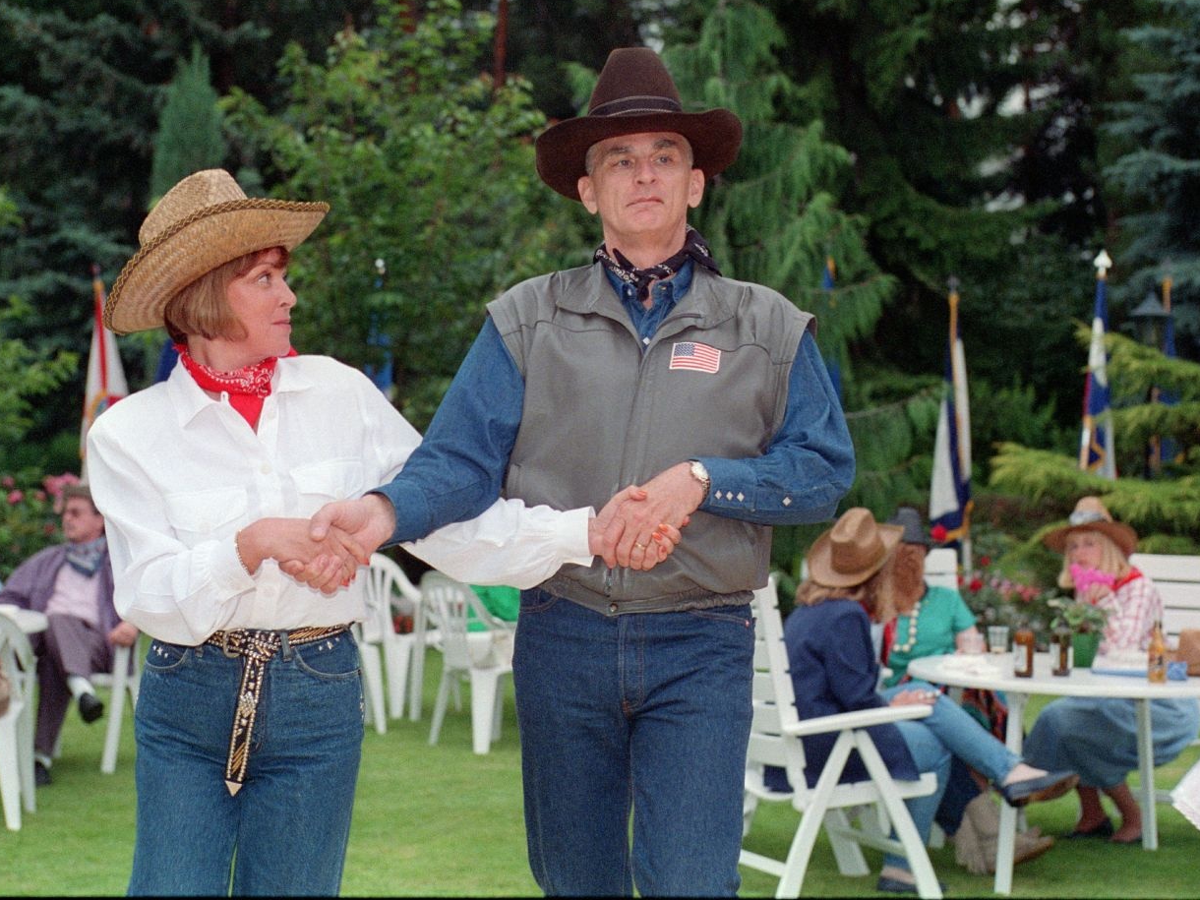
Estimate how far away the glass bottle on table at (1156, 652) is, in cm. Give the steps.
Endpoints: (1157, 621), (1157, 683)
True span ≈ 25.1 cm
Apparent span = 683 - 621 = 62 px
Focal length ≈ 1610 px
Depth = focal length × true span / apparent span = 1610 × 25.1 / 62 = 651.8 cm
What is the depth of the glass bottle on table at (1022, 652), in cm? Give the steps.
Endpoints: (1024, 627), (1024, 677)
True span ≈ 20.6 cm
Apparent span = 677 - 627 = 50 px
Depth = focal length × true span / apparent span = 1610 × 20.6 / 50 = 663.3 cm
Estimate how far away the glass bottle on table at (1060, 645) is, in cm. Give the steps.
Endpoints: (1059, 622), (1060, 676)
True span ≈ 22.3 cm
Apparent span = √((1060 - 1059)² + (676 - 622)²) = 54 px
Depth = focal length × true span / apparent span = 1610 × 22.3 / 54 = 664.9 cm
